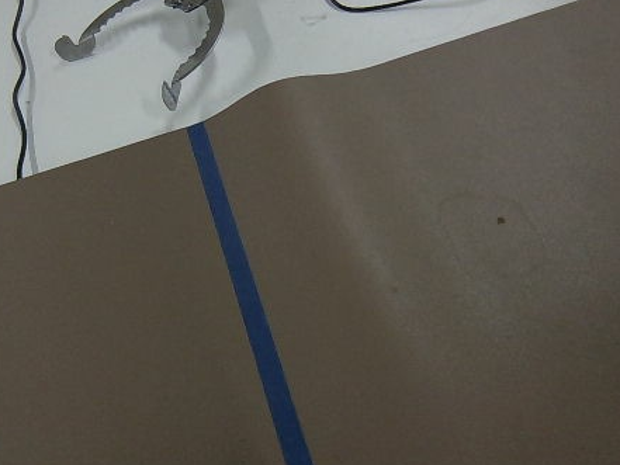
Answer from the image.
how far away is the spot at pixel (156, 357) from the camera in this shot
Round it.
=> roughly 28 cm
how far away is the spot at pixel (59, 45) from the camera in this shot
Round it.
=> roughly 55 cm
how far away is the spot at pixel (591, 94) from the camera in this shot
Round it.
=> roughly 34 cm
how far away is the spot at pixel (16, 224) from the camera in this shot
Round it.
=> roughly 33 cm
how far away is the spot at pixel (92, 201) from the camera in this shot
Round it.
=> roughly 34 cm
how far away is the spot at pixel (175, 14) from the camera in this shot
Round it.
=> roughly 57 cm
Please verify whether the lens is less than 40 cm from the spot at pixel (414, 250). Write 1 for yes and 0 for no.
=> 1
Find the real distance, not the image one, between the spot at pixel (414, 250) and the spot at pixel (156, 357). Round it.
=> roughly 12 cm
